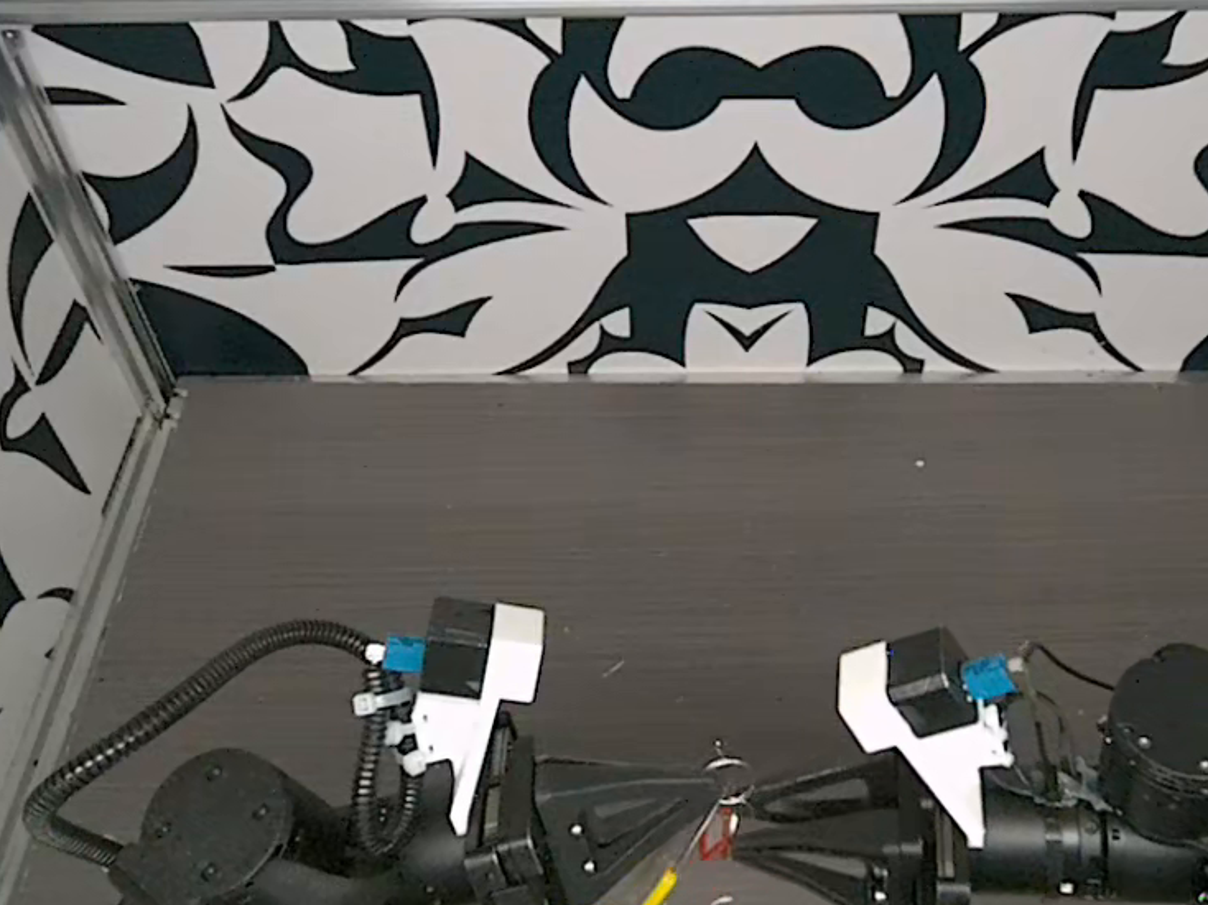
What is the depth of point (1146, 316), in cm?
122.0
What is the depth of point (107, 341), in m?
1.186
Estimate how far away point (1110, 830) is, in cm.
50.7
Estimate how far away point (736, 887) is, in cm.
54.6
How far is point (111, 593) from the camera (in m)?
1.115
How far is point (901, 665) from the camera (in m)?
0.480
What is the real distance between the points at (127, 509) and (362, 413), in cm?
23.8
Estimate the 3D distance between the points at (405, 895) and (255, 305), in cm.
82.3
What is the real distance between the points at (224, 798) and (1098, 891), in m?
0.354
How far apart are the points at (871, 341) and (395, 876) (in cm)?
82.7
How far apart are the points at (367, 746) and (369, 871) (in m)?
0.064
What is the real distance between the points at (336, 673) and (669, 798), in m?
0.156
